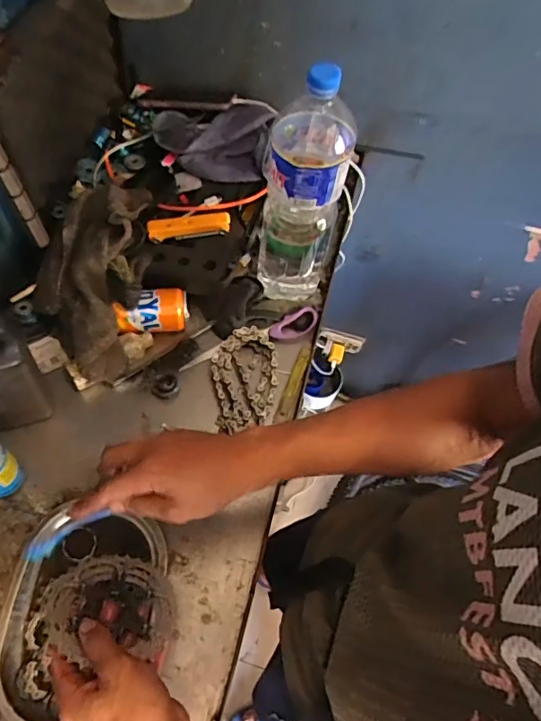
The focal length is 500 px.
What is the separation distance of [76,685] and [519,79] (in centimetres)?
92.4

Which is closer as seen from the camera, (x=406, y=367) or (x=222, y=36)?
(x=222, y=36)

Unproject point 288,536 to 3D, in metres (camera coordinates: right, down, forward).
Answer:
(0.029, 0.305, 0.864)

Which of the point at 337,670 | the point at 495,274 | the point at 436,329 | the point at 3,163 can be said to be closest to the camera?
the point at 337,670

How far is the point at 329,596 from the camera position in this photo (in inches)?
18.61

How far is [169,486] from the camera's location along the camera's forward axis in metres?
0.416

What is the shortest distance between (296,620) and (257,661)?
855mm

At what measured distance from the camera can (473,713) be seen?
0.267 metres

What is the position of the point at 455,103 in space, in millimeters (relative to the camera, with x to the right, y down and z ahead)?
(276, -388, 808)

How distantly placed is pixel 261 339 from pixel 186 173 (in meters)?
0.278

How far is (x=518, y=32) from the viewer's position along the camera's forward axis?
704 millimetres

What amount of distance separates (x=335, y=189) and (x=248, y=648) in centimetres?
116.1

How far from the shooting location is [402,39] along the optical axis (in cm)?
72.0

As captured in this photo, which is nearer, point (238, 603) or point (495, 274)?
point (238, 603)

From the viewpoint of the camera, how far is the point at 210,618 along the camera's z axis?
518 mm

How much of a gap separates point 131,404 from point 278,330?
0.222m

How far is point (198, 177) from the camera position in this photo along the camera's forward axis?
0.737 meters

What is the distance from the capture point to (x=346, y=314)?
4.149 feet

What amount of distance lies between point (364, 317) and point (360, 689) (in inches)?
38.81

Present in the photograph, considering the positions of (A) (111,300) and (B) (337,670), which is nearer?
(B) (337,670)

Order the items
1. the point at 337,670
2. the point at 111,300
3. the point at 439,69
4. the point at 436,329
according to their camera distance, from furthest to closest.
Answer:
the point at 436,329 → the point at 439,69 → the point at 111,300 → the point at 337,670

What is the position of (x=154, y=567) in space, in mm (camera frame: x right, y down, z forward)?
(-123, 217, 509)

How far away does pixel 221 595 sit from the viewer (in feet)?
1.743
